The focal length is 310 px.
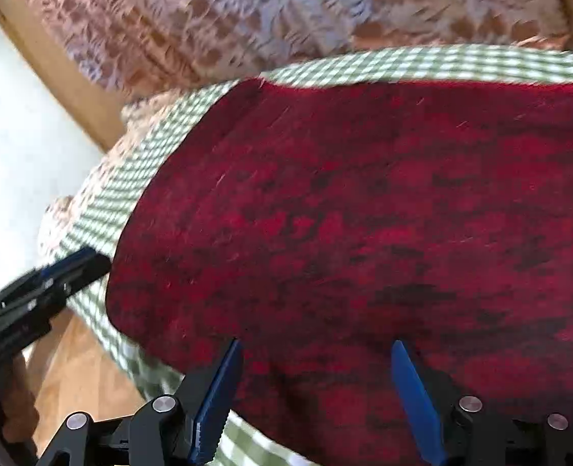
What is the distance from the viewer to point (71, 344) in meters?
1.397

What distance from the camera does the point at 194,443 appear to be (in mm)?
61

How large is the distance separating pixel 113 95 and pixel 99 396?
1.187 metres

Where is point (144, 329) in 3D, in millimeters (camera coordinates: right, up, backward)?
(-103, -65, -201)

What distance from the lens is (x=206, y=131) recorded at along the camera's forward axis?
263 mm

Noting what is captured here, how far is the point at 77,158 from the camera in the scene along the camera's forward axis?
5.001 feet

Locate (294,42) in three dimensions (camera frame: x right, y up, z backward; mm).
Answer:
(6, 379, -542)

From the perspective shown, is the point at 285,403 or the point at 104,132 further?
the point at 104,132

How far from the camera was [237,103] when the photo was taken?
270 mm

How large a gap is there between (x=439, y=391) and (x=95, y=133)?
2040 millimetres

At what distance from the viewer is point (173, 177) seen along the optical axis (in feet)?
0.809

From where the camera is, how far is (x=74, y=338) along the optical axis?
1.413 metres

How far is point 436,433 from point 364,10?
1.851ft

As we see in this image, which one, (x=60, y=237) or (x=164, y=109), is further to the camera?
(x=164, y=109)

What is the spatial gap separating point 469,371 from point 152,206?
0.780 ft

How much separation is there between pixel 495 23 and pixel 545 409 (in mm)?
512

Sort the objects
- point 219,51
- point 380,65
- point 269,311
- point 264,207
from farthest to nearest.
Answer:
point 219,51 > point 380,65 > point 264,207 > point 269,311

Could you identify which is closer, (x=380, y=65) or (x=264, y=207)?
(x=264, y=207)

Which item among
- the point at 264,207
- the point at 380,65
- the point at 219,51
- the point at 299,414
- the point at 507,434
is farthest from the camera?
the point at 219,51

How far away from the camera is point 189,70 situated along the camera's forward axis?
0.694m

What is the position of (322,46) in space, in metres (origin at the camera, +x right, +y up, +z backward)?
(0.058, 0.359, -0.522)

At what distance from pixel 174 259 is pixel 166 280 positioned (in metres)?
0.016

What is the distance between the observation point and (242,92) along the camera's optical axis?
276 millimetres
